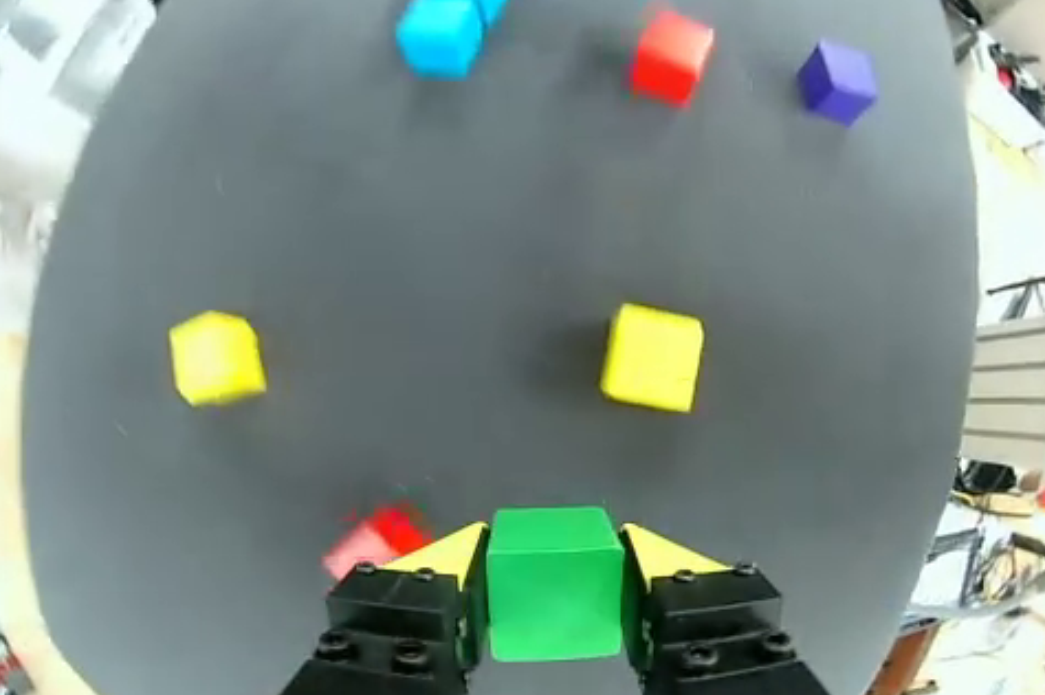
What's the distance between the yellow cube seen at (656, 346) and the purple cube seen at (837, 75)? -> 168 mm
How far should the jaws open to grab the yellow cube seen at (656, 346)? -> 33 mm
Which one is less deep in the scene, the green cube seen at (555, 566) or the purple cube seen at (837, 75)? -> The green cube
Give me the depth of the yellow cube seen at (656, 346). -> 157 mm
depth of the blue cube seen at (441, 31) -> 168 mm
